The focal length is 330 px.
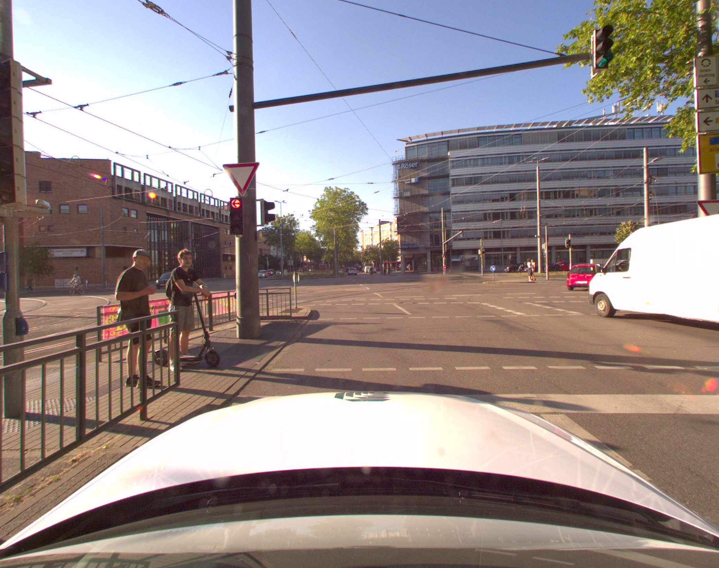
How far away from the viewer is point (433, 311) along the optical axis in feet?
37.6

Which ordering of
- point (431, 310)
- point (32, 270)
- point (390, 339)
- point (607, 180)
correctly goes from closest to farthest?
1. point (390, 339)
2. point (431, 310)
3. point (32, 270)
4. point (607, 180)

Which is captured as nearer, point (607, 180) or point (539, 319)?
point (539, 319)

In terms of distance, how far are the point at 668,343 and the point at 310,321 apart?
8.04 metres

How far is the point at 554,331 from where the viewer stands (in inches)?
306

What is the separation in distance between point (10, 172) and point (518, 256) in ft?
210

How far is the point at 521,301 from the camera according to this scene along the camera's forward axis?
14086 millimetres

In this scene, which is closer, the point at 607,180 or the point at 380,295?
the point at 380,295

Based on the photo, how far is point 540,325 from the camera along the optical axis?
8.45 metres

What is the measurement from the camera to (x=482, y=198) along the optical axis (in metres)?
58.5

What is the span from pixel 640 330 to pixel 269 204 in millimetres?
9038

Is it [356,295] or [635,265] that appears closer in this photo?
[635,265]

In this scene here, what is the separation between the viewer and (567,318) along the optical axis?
944 cm

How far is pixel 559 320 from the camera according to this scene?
9.12 meters

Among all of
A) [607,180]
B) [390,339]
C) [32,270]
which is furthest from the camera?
[607,180]

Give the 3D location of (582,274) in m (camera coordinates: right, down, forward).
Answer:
(11.88, -0.52, 17.73)

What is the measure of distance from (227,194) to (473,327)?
663 cm

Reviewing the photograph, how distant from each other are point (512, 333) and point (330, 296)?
12.4 m

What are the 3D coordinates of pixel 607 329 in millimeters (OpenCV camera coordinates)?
(5834, 1047, 7915)

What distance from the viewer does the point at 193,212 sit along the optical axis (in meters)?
73.8

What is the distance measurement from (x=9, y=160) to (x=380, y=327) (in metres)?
7.01

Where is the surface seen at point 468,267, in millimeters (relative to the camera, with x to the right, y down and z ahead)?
(20218, -3035, 61698)

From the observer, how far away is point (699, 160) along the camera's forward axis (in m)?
9.98
